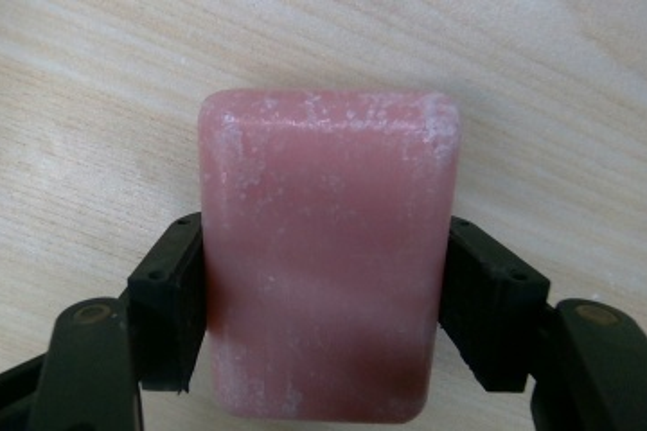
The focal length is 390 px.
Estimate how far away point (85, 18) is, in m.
0.099
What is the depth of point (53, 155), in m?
0.110
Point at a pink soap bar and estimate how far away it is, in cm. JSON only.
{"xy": [329, 162], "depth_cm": 7.2}
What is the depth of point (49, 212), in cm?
11.5
